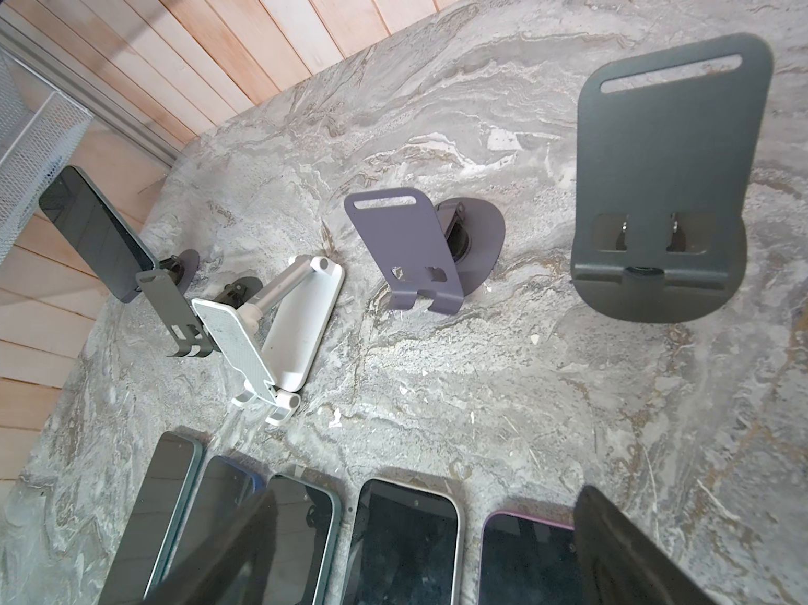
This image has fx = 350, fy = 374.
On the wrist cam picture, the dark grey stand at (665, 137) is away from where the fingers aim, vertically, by 8.2 centimetres up.
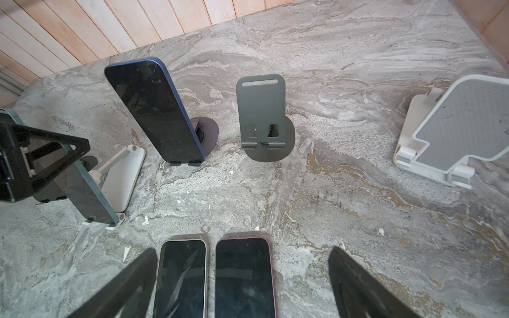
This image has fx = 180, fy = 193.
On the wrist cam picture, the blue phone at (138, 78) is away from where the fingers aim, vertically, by 7.1 centimetres up.
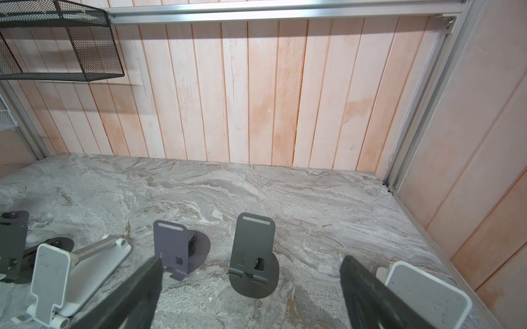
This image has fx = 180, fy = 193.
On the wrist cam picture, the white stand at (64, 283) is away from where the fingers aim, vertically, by 15.5 centimetres down.
